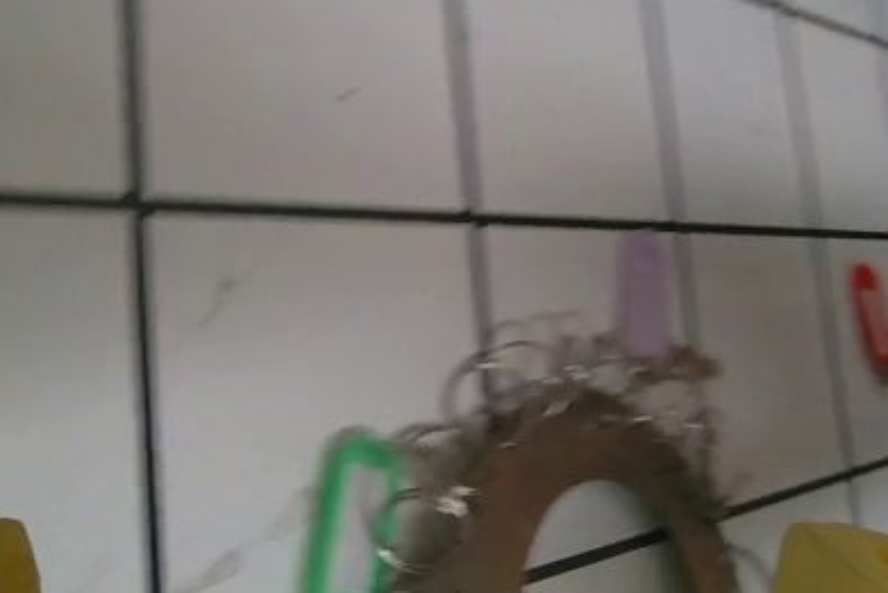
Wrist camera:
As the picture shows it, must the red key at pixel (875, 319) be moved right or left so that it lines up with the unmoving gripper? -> left
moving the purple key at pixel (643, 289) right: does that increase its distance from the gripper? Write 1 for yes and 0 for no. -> 1
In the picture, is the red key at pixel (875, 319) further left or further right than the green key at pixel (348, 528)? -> right
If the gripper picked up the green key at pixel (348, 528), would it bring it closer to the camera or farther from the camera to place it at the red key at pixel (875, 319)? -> farther
